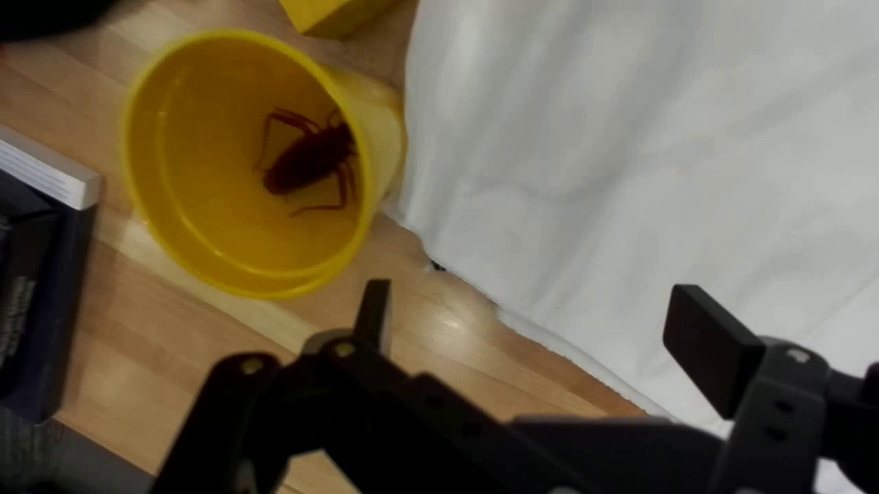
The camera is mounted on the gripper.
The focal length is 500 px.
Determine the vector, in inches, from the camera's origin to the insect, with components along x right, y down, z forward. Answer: [-2.6, -1.6, 9.8]
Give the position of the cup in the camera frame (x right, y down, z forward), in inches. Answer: [-3.5, -0.5, 8.2]
